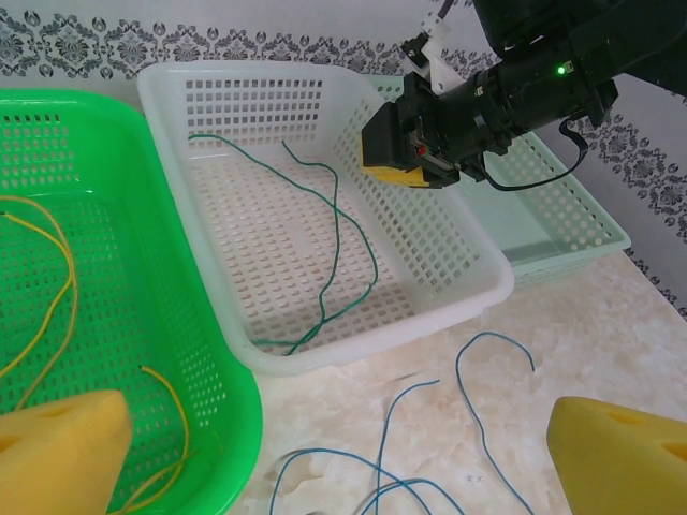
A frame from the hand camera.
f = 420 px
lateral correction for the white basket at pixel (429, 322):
right
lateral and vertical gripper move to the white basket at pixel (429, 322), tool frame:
right 2.7 inches, then down 4.3 inches
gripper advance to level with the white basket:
7.8 inches
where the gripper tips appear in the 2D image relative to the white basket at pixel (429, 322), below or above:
below
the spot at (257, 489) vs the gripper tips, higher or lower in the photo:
lower
